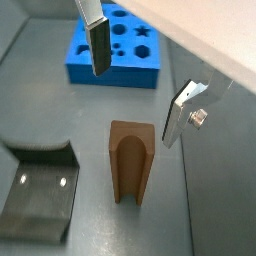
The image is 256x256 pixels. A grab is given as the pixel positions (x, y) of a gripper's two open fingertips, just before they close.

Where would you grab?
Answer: [[102, 149], [161, 165]]

